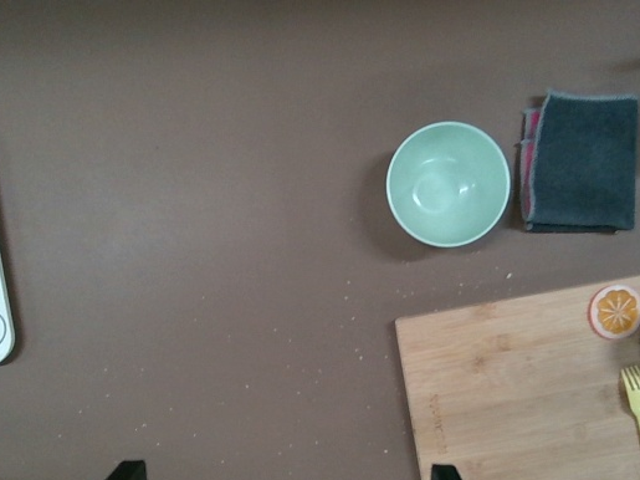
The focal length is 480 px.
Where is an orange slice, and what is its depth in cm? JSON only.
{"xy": [615, 307], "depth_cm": 50.7}
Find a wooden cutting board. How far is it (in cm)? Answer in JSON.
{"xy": [516, 397], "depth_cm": 52.0}
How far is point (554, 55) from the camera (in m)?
0.505
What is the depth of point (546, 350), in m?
0.515
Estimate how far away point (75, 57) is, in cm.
51.5
